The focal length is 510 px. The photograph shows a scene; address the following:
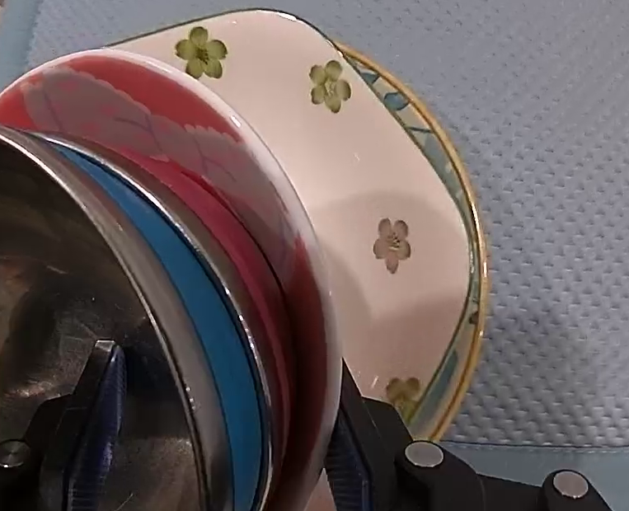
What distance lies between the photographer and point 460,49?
0.18m

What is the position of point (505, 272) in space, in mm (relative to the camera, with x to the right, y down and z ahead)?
(69, 7, 174)

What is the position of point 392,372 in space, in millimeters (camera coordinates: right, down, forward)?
(22, 32, 136)

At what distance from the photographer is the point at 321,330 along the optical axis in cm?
9.0

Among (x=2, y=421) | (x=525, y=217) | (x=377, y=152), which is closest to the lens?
(x=2, y=421)

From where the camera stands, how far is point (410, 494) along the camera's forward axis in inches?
2.86

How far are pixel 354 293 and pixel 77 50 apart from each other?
19.1 centimetres

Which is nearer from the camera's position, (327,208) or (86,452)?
(86,452)

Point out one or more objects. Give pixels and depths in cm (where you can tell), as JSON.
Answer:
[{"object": "blue bowl", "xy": [194, 271], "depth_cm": 7.8}, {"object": "yellow-rimmed plate", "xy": [458, 172]}, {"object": "white flowered square plate", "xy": [368, 172]}, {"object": "red bowl", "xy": [120, 114]}]

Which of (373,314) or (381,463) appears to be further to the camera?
(373,314)

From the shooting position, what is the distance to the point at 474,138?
0.18 m

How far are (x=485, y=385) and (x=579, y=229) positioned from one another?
6.5 cm

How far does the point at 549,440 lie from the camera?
0.535 feet

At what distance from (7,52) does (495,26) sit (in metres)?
0.26

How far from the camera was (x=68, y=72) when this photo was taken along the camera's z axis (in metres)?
0.09

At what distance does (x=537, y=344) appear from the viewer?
16.8 centimetres

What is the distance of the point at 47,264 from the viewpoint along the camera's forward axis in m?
0.10

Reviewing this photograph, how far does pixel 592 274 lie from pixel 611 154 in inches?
1.78
